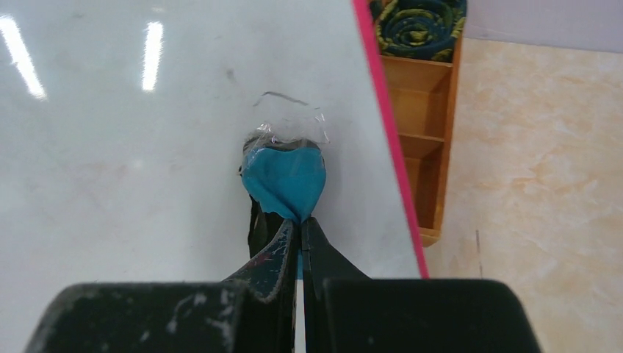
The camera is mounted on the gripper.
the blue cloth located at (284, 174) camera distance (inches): 5
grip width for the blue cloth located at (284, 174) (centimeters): 3
